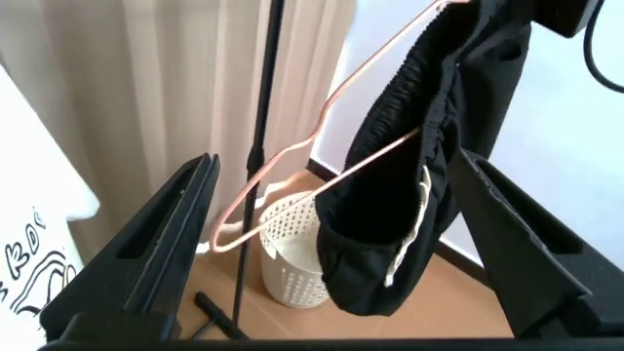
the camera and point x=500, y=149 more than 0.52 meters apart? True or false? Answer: True
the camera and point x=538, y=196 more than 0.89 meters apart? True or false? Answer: True
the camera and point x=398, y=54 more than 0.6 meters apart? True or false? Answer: True
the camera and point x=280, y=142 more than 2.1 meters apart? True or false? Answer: False
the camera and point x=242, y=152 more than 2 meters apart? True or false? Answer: False
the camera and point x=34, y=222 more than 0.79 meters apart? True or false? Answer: False
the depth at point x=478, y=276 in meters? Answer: 1.66
